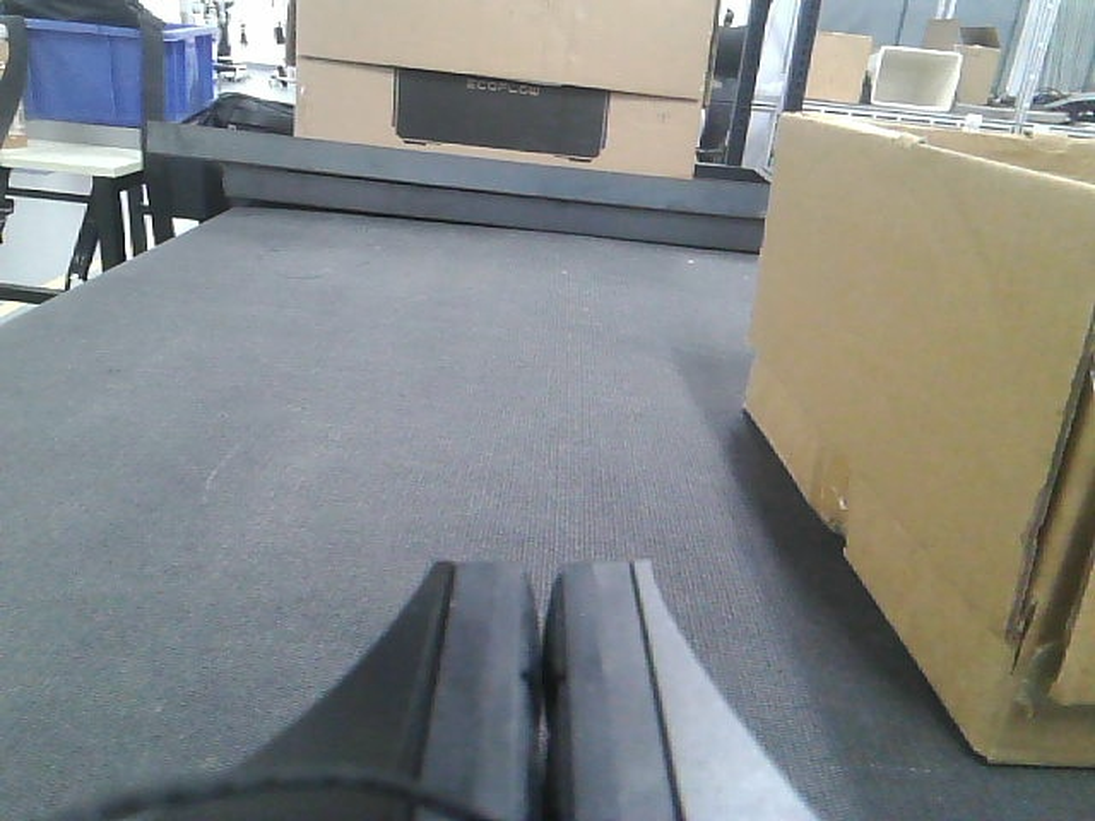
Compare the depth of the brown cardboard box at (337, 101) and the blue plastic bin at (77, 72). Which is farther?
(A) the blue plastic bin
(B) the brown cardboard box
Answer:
(A) the blue plastic bin
